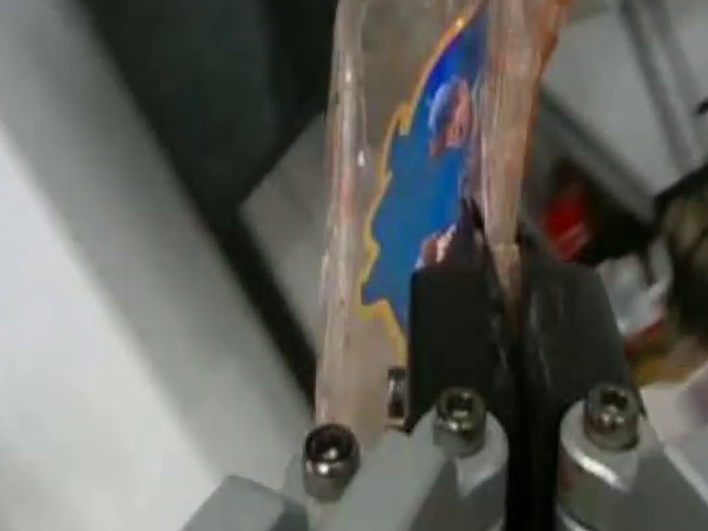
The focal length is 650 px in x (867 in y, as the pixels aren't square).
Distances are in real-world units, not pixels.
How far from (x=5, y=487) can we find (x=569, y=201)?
7.416 ft

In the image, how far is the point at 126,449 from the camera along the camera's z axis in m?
0.888

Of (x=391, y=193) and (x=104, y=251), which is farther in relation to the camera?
(x=104, y=251)

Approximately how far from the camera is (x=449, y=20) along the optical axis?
0.143 meters

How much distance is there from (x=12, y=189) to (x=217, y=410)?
32.7 centimetres

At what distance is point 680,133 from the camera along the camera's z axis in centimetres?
252.9

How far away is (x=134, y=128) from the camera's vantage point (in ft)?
3.105

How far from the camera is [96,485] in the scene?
92.3 cm

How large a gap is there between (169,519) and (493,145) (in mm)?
866

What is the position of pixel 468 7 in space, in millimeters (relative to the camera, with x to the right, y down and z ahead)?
(26, -43, 141)

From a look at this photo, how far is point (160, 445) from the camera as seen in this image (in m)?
0.872

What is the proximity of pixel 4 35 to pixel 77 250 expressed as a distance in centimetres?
21.1

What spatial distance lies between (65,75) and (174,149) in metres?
0.175

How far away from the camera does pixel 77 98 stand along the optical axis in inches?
34.71

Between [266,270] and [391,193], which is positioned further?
[266,270]

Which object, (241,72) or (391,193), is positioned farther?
(241,72)

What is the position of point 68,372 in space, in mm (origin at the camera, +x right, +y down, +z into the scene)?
(-357, 101, 869)

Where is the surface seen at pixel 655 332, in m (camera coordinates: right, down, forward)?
(0.911, 0.154, 1.861)

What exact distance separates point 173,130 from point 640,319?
1486mm

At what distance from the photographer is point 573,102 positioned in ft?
8.701

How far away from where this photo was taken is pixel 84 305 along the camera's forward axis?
827 mm
